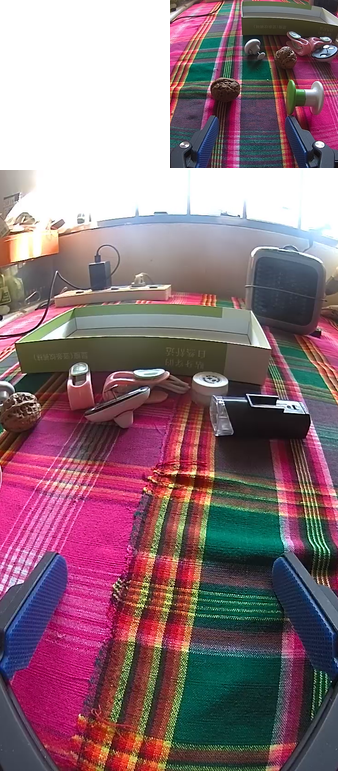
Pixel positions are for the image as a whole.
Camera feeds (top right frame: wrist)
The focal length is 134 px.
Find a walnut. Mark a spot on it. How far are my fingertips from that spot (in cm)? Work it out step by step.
Where the fingertips would meet: pixel (251, 119), depth ≈ 13.1 cm
Walnut: pixel (225, 89), depth ≈ 12.3 cm
Forward = object depth - fingertip depth = 12.3 - 13.1 = -0.8 cm
Right of the fingertips ≈ -2.4 cm
Down from the fingertips ≈ -3.0 cm
Straight-line distance = sqrt(forward^2 + right^2 + down^2) = sqrt((-0.8)^2 + (-2.4)^2 + (-3.0)^2) = 3.9 cm
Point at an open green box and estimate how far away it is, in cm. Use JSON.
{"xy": [287, 23], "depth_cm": 21.5}
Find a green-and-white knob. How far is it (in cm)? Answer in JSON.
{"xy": [304, 96], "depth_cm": 11.2}
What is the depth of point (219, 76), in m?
0.167
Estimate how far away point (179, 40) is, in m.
0.239
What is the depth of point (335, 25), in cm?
21.2
